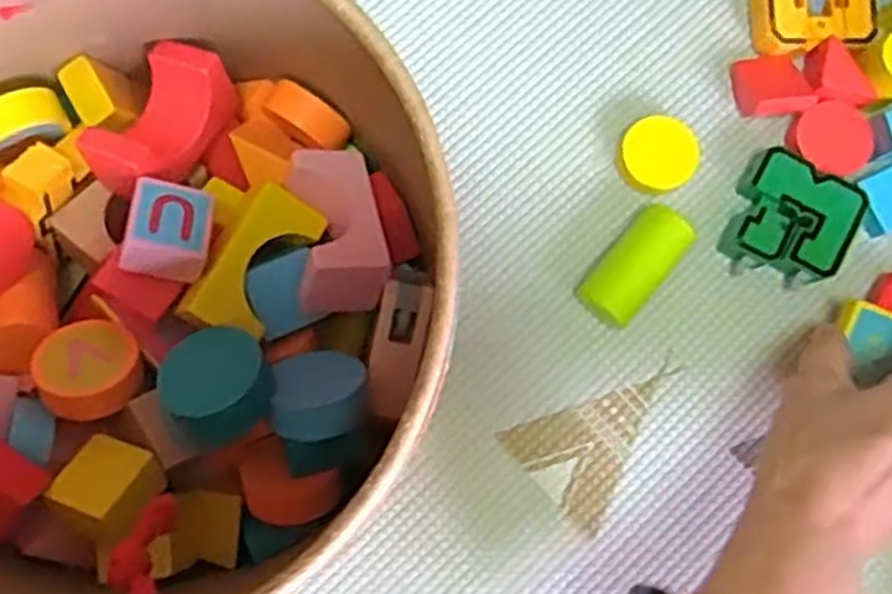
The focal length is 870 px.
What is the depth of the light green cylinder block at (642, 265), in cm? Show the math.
Opposite edges: (679, 213), (593, 315)
Physical span ≈ 6.8 cm
Apparent span = sqrt((679 - 593)^2 + (315 - 213)^2) = 133 px
Distance from the camera = focal length * physical span / apparent span = 870 * 6.8 / 133 = 44.5 cm
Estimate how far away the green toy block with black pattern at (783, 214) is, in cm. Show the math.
Opposite edges: (735, 188), (852, 245)
Physical span ≈ 6.7 cm
Apparent span = sqrt((852 - 735)^2 + (245 - 188)^2) = 130 px
Distance from the camera = focal length * physical span / apparent span = 870 * 6.7 / 130 = 44.8 cm
